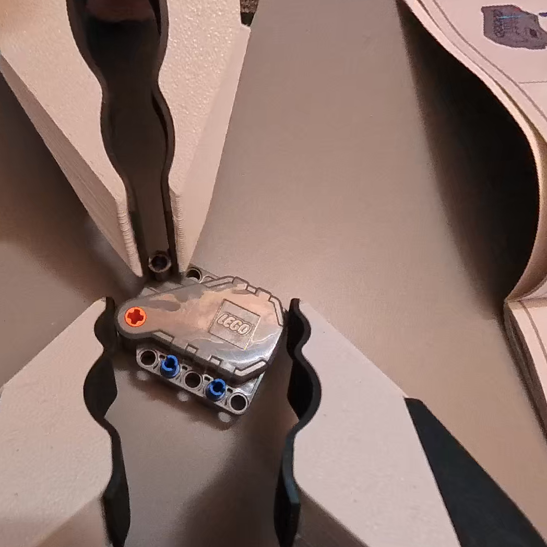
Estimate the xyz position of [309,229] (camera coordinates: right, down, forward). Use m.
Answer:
(0.012, -0.016, 0.178)

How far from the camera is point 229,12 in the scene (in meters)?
0.114

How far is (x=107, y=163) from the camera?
0.110 metres

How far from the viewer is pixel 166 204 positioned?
0.384 ft

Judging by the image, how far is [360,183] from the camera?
7.56 inches

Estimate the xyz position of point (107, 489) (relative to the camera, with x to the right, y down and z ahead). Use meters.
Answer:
(-0.028, 0.036, 0.062)

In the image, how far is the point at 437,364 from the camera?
0.164 m

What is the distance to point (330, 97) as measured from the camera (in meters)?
0.209

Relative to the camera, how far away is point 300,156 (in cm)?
19.2

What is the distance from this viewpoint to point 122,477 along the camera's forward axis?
0.219 feet

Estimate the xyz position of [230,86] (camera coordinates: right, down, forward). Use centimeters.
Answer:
(-1.3, -4.7, 11.9)

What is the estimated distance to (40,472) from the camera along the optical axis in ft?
0.206
